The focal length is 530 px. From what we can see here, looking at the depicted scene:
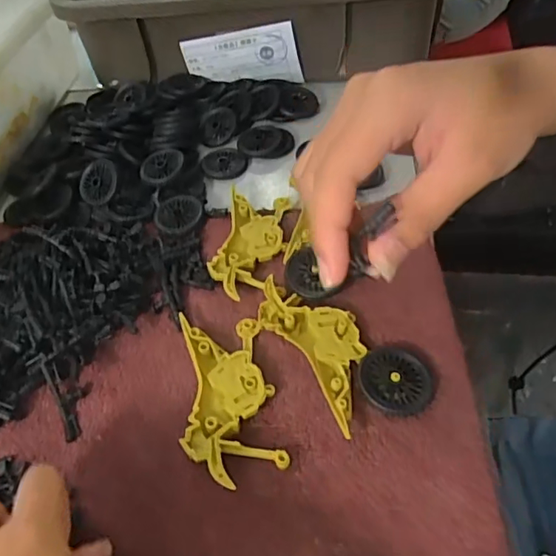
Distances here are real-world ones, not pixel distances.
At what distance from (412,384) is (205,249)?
16.5 centimetres

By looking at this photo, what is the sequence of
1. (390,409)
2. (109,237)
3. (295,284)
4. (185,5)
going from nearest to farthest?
(390,409), (295,284), (109,237), (185,5)

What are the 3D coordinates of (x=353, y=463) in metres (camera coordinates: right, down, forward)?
(0.036, 0.091, 0.275)

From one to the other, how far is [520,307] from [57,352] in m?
0.841

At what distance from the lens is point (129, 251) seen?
360 mm

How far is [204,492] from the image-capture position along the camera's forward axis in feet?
0.883

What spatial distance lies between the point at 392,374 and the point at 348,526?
7.7 centimetres

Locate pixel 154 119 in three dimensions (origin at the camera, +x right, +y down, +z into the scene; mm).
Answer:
(-110, -142, 458)

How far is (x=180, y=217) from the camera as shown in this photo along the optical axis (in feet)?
1.263

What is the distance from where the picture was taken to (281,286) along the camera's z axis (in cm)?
34.2

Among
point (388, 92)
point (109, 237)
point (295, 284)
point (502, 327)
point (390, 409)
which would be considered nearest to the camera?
point (388, 92)

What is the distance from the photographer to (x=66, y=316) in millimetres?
326

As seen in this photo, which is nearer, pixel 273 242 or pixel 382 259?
pixel 382 259

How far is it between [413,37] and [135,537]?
0.429m

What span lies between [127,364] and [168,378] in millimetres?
29

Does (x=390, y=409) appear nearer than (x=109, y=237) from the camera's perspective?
Yes

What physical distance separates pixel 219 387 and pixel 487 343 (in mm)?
791

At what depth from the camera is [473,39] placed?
3.900 ft

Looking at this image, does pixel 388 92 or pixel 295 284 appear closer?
pixel 388 92

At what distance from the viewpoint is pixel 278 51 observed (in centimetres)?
47.0

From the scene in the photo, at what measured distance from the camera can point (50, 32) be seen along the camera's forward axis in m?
0.504

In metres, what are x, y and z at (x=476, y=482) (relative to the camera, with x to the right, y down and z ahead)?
(0.092, 0.095, 0.266)

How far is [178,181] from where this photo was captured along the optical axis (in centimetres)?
41.0
